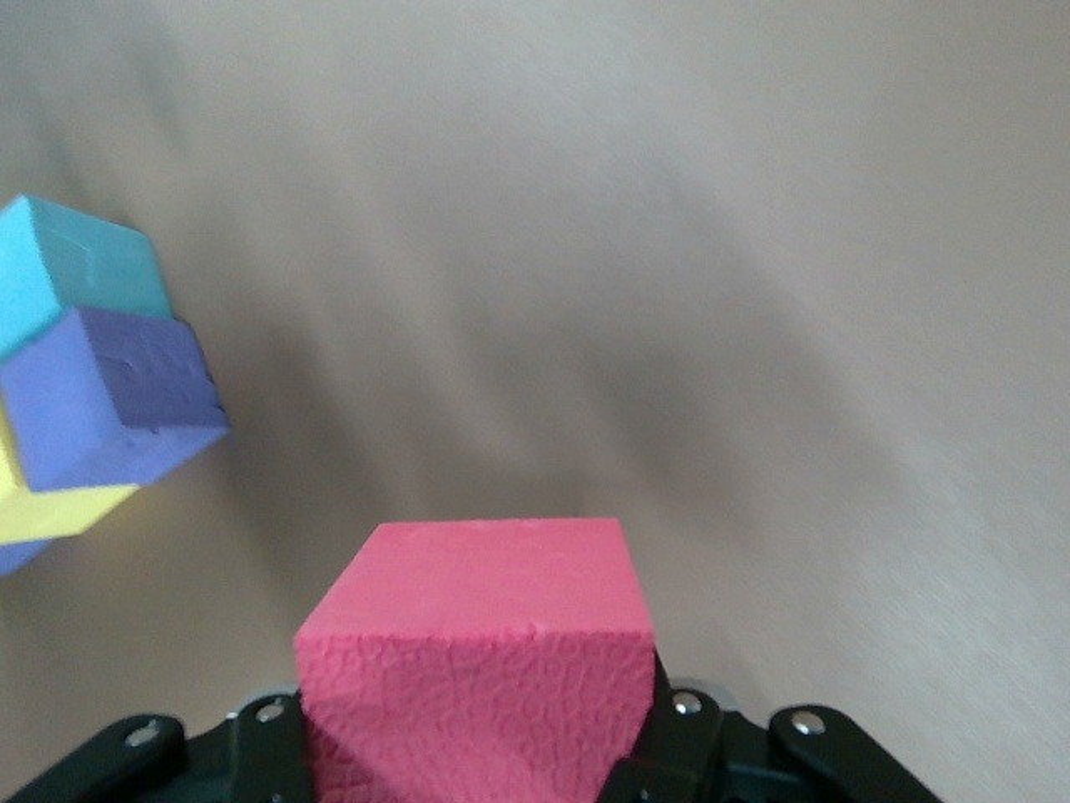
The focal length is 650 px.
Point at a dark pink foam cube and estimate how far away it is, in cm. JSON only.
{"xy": [477, 653], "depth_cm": 10.7}
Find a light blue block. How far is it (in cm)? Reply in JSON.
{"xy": [64, 258], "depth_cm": 29.3}
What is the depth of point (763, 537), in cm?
23.0
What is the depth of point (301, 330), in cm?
30.5
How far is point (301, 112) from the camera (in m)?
0.31
